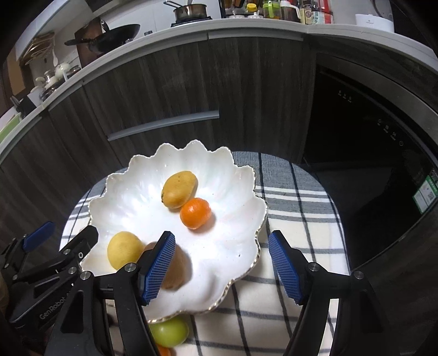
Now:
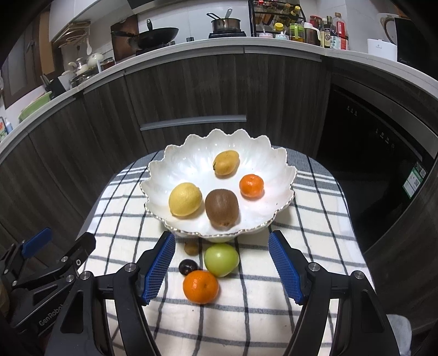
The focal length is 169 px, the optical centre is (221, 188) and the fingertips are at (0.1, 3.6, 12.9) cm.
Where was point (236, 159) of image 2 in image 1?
[191, 184]
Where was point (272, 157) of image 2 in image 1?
[235, 177]
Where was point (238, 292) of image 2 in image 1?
out of view
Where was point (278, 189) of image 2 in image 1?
[245, 226]
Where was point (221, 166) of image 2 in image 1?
[171, 198]
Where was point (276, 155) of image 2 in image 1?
[240, 175]
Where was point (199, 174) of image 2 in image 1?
[149, 206]
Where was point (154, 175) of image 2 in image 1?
[95, 216]
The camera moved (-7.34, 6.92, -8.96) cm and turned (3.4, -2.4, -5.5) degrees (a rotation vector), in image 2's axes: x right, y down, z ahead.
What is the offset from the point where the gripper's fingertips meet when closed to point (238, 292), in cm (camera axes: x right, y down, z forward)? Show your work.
Match in image 1: out of view, so can't triangulate
Depth by eye ≈ 20.7 cm
Right of the camera ≈ 2.4 cm
Down from the camera ≈ 14.8 cm
Offset = (right, down, depth) - fingertips = (2.4, 14.8, 20.7) - (0.1, 3.6, 12.9) = (2.3, 11.2, 7.8) cm
Between the fingers? no
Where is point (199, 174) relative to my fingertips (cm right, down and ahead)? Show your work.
Match in image 1: (149, 206)
Lens distortion: too large to triangulate
Depth by eye ≈ 38.4 cm
Right of the camera = (x - centre x) × depth / focal length = (199 - 221) × 38.4 / 169 = -5.0 cm
Down from the camera = (y - centre y) × depth / focal length = (174 - 188) × 38.4 / 169 = -3.2 cm
Offset = (right, down, depth) - fingertips = (-5.0, -3.2, 38.4) - (0.1, 3.6, 12.9) = (-5.1, -6.8, 25.5) cm
Between the fingers? no
